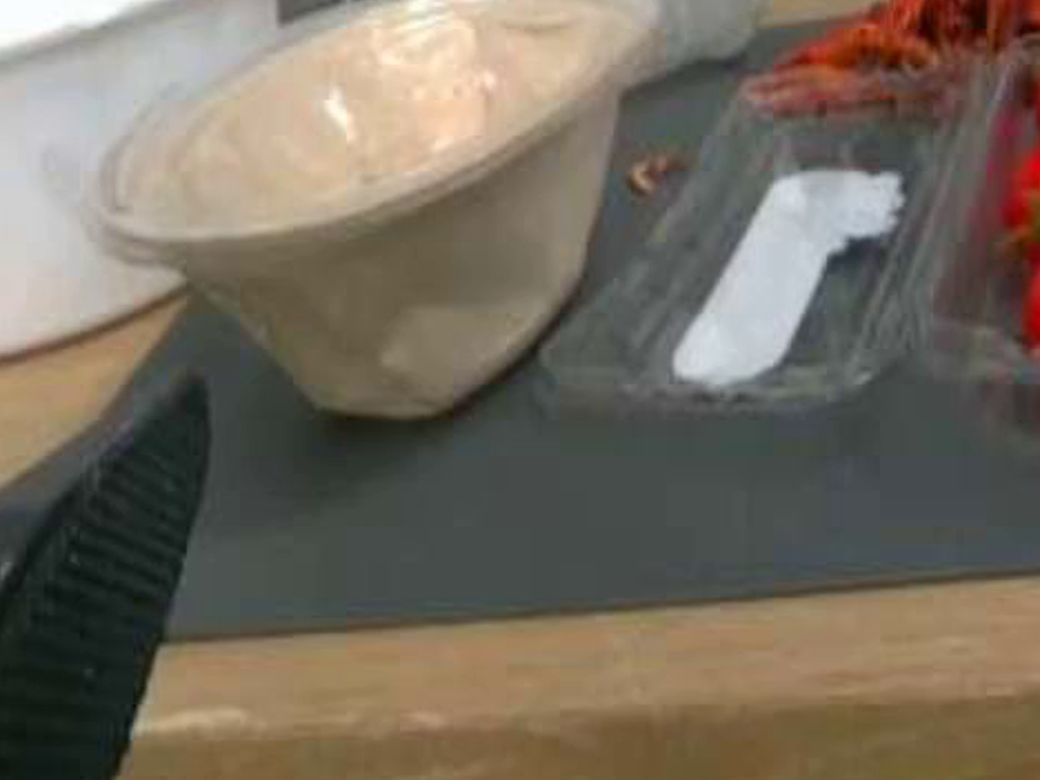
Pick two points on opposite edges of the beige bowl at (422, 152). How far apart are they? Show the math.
Real span ≈ 13.0 cm
Opposite edges: (283, 45), (578, 273)
Span in pixels = √((578 − 283)² + (273 − 45)²) = 373 px
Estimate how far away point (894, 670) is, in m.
0.209
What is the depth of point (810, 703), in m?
0.207
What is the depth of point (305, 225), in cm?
24.6
